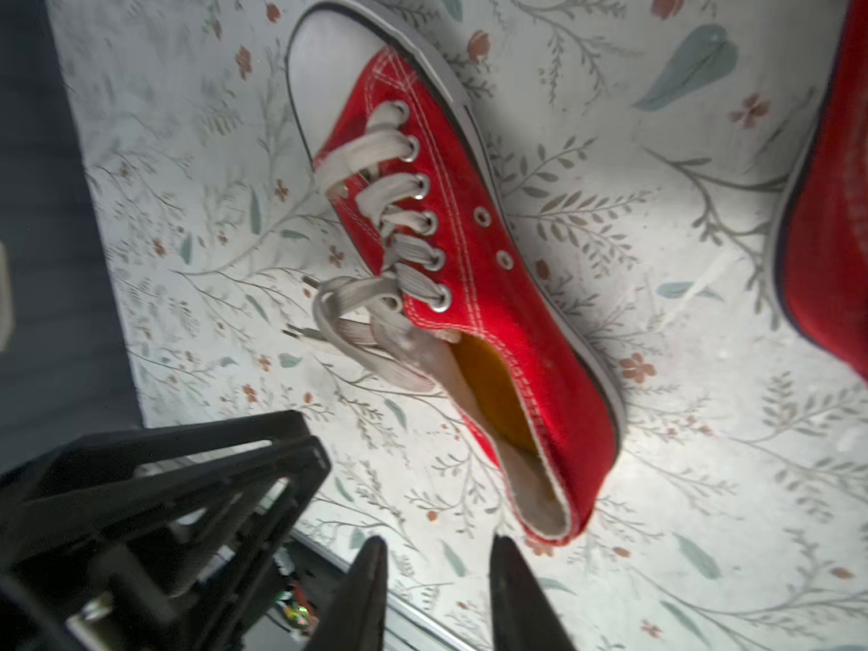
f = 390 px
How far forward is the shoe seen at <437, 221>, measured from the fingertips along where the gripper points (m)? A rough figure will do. 0.09
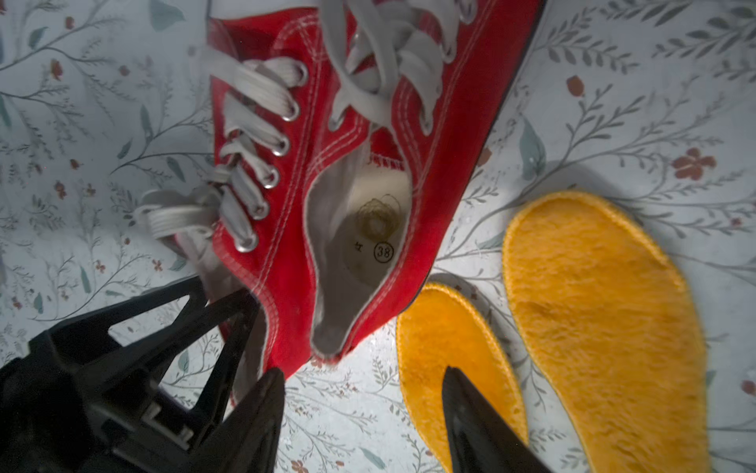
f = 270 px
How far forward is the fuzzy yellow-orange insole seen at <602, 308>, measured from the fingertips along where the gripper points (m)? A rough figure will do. 0.05
